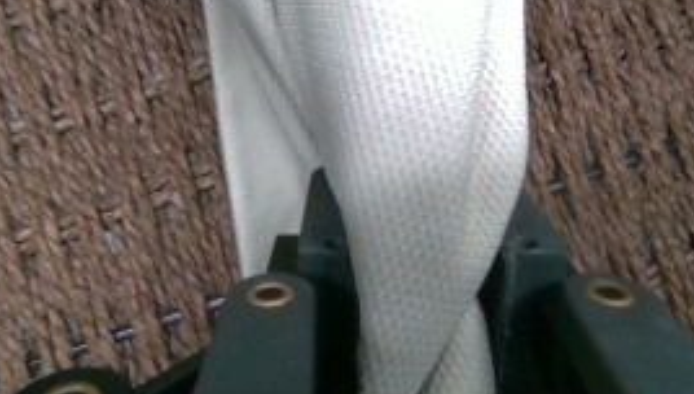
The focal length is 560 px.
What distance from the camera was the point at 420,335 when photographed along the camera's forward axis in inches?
3.15

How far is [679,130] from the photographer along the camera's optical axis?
134mm

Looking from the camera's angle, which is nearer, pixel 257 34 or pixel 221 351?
pixel 221 351

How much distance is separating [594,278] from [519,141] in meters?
0.021

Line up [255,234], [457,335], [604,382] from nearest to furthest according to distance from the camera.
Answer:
1. [604,382]
2. [457,335]
3. [255,234]

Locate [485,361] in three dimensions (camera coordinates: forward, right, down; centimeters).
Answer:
(8.3, 2.0, 2.4)

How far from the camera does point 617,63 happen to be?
0.441 feet

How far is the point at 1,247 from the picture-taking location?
129mm

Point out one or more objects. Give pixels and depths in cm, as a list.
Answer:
- pale beige woven cloth (384, 97): 7.5 cm

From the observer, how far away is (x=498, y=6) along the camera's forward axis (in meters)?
0.078

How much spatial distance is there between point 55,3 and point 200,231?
0.065m

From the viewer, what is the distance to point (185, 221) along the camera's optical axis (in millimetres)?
130

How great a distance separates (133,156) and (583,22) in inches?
4.43

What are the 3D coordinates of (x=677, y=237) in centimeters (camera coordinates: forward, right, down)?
(13.3, 7.8, 1.0)

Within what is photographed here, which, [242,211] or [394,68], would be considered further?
[242,211]

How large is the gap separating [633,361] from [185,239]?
97 millimetres

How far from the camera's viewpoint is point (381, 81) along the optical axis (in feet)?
0.245

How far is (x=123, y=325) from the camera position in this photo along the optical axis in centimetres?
12.9
